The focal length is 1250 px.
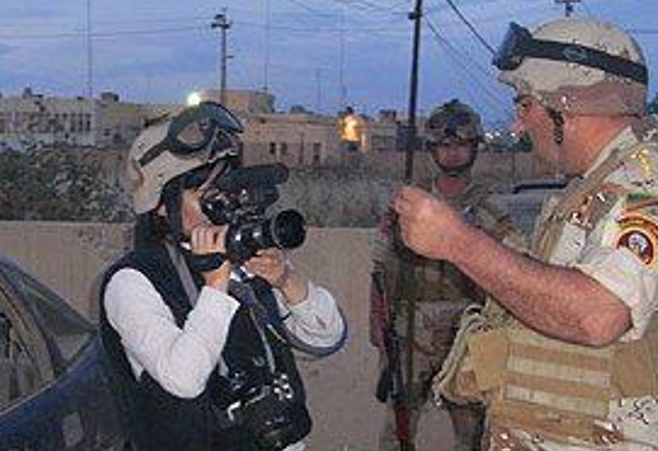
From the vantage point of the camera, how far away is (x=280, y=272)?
120 inches

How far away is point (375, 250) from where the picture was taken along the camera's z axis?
580cm

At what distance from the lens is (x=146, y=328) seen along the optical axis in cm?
277

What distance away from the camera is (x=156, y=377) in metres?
2.75

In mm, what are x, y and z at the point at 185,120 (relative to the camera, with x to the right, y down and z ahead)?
(-339, -250, 2995)

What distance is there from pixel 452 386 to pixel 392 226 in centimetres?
285

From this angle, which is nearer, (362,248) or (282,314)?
(282,314)

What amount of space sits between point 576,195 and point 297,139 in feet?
238

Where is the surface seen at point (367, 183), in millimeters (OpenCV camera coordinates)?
(1001, -1076, 31877)

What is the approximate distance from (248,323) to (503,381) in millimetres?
635

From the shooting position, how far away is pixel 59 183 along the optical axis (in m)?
9.98

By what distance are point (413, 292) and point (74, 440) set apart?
188cm

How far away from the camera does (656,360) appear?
252cm

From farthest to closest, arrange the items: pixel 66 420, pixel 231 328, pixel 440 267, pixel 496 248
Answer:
pixel 440 267 > pixel 66 420 > pixel 231 328 > pixel 496 248

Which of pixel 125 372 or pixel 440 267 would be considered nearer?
pixel 125 372

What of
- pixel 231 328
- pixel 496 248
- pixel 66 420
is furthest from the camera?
pixel 66 420

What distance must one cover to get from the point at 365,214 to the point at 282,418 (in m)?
17.8

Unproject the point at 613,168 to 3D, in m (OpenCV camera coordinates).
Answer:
(0.59, -0.12, 2.57)

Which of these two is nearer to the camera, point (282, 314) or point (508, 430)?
point (508, 430)

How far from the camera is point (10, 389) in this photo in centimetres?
445

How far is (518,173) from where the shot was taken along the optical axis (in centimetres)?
5898

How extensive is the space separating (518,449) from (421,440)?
3.23m

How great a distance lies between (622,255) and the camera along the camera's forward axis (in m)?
2.37
